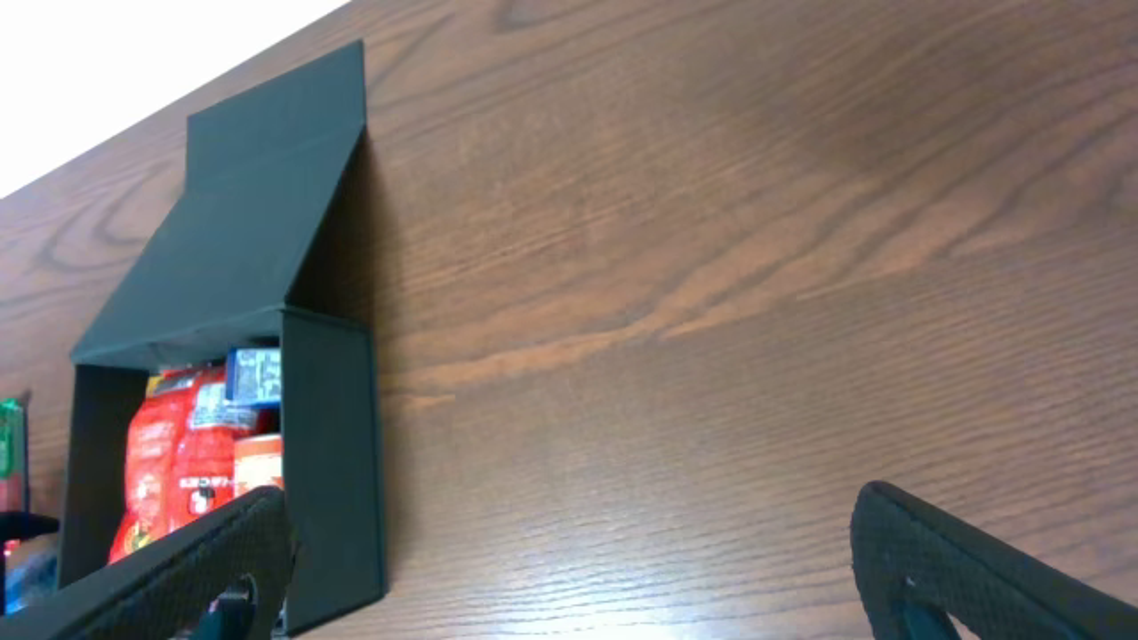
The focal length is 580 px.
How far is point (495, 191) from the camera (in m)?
0.394
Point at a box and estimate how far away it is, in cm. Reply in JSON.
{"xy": [203, 301], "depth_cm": 37.7}
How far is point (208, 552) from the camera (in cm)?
7.4
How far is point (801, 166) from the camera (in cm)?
32.3
